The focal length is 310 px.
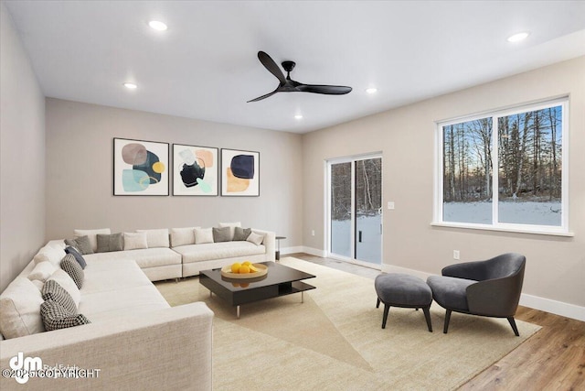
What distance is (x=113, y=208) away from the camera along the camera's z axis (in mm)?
5016

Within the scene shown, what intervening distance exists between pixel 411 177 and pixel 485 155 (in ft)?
3.44

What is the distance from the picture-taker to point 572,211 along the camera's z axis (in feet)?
10.8

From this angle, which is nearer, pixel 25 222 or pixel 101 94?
pixel 25 222

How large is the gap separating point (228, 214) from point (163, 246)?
1526mm

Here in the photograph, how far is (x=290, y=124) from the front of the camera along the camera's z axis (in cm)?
627

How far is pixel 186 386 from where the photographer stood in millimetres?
1656

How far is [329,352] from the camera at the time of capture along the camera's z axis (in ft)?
8.27

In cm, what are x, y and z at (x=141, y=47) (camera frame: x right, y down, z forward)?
(-150, -147, 305)

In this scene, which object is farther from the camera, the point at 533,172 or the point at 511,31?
the point at 533,172

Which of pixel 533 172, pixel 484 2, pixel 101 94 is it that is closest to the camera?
pixel 484 2

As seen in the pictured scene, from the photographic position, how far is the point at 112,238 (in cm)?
454

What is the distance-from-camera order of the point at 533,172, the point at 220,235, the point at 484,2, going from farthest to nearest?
1. the point at 220,235
2. the point at 533,172
3. the point at 484,2

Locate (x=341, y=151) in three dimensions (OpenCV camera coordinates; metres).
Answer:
(0.99, -0.89, 6.22)

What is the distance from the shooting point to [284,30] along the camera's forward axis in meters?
2.75

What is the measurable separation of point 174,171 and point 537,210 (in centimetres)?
541

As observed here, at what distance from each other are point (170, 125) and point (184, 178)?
96 centimetres

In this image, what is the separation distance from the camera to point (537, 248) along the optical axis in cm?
354

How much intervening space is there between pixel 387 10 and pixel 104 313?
3202 mm

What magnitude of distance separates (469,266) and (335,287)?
170cm

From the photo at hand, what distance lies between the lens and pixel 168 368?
63.2 inches

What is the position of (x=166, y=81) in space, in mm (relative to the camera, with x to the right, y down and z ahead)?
(-1619, -1460, 3967)
